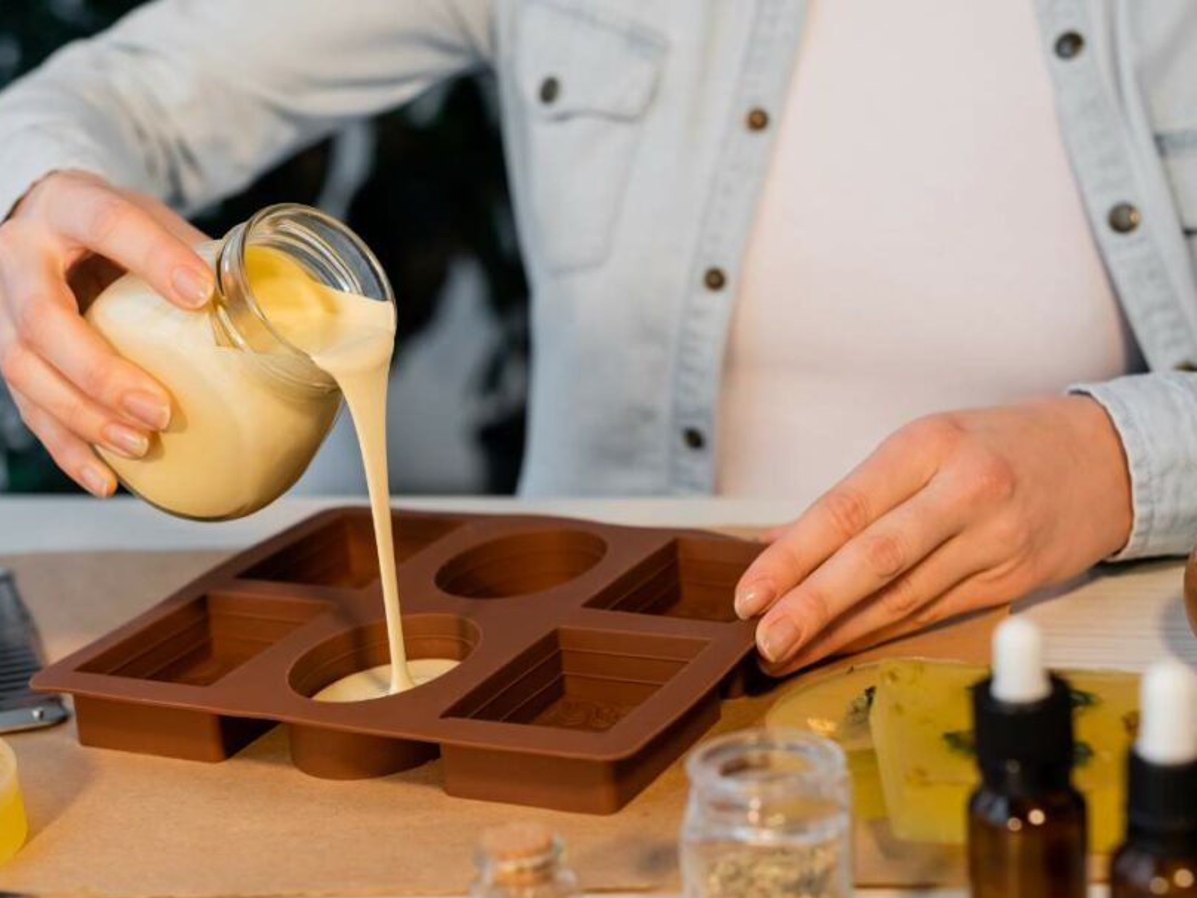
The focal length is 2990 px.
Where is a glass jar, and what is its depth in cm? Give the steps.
Pixel: (234, 369)
Opposite edges: (174, 511), (301, 205)
Span in pixels = √((301 - 174)² + (511 - 205)²) = 331 px
Physical span ≈ 10.8 cm
Distance from the camera = focal length × physical span / span in pixels = 2990 × 10.8 / 331 = 97.6 cm
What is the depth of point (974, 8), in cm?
120.2
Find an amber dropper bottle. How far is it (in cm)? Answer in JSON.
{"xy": [1027, 829], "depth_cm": 74.2}
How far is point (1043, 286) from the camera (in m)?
1.221
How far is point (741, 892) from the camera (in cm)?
78.9
